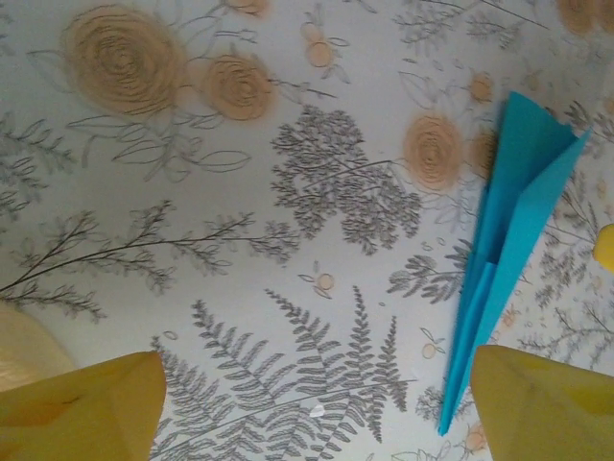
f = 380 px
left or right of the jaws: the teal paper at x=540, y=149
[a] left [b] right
[b] right
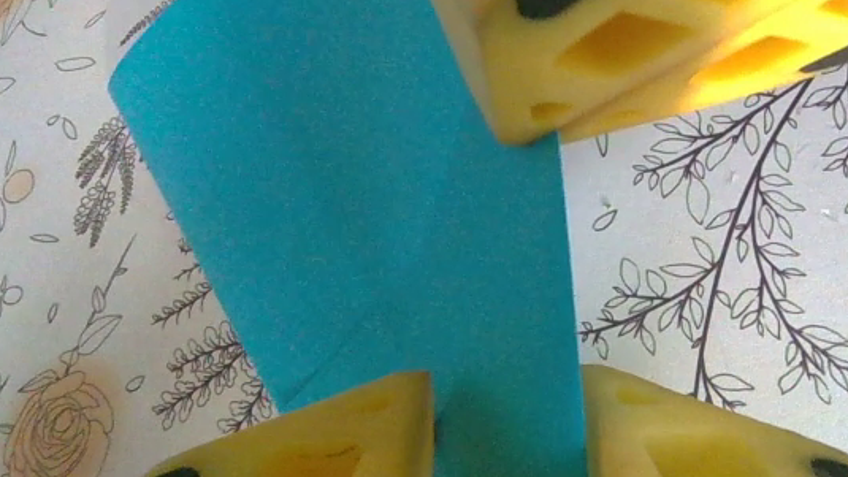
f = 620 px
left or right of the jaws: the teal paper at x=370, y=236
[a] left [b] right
[a] left
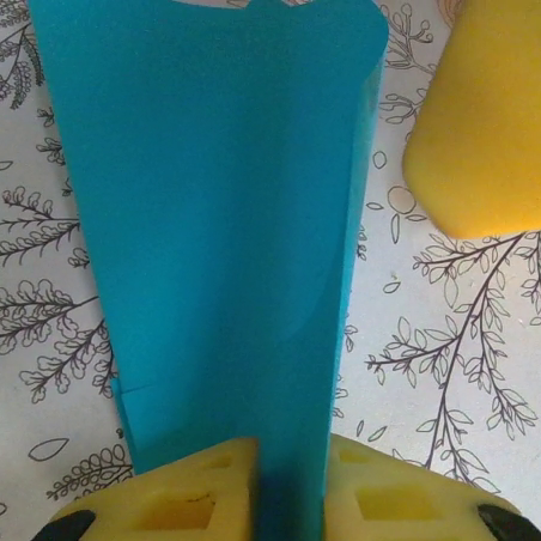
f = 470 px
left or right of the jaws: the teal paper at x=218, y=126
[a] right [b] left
[b] left
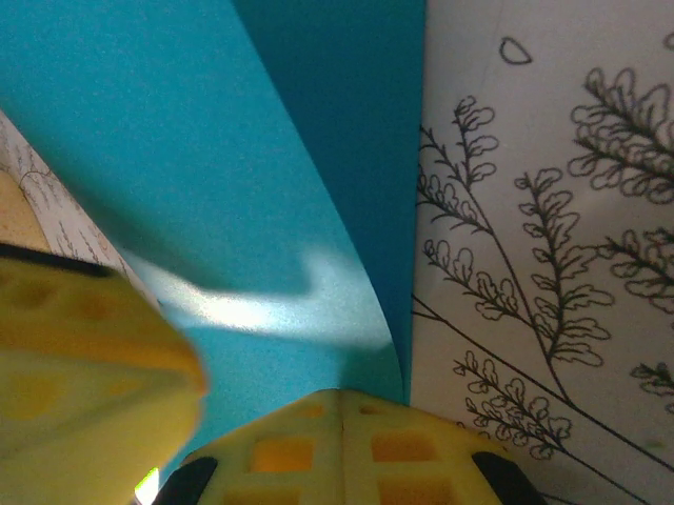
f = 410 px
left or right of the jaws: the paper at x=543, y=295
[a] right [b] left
[a] right
